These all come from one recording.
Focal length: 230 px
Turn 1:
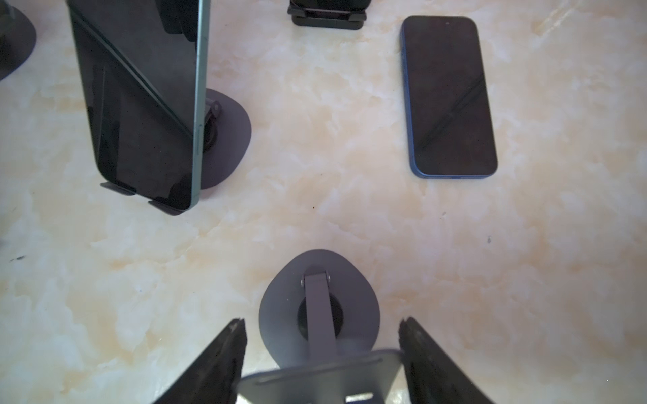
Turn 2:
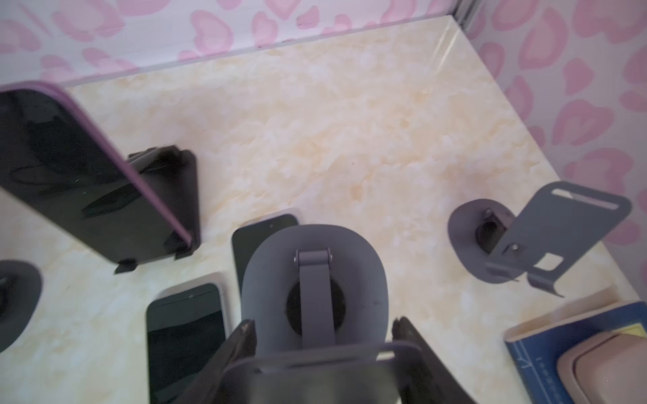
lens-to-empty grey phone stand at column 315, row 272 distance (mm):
114
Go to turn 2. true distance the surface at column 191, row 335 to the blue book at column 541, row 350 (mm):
311
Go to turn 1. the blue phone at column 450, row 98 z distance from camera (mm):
198
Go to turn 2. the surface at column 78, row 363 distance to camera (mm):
203
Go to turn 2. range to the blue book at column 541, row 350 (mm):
200
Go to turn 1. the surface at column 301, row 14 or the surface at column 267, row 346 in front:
surface at column 267, row 346
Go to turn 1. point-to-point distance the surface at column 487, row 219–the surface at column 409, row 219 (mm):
64
